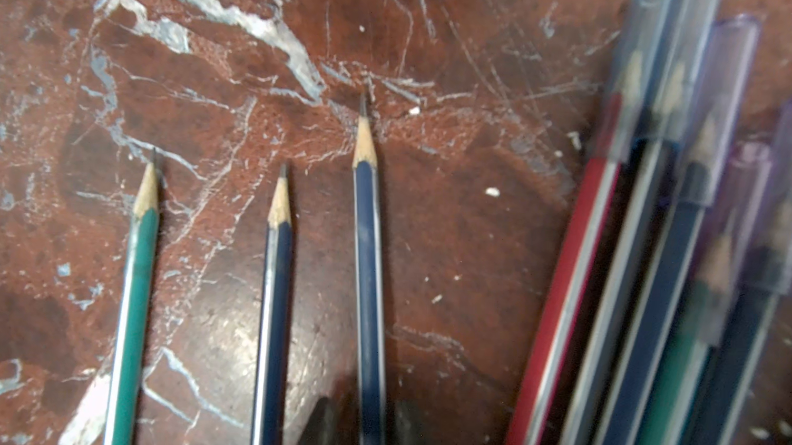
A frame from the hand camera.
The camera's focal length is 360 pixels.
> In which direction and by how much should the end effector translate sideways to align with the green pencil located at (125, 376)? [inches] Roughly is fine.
Maybe 3 inches to the left.
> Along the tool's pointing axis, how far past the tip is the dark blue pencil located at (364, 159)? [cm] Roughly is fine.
3 centimetres.
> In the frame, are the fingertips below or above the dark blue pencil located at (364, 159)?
In the frame, the fingertips are below the dark blue pencil located at (364, 159).
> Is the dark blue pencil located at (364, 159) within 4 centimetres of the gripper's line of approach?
Nope
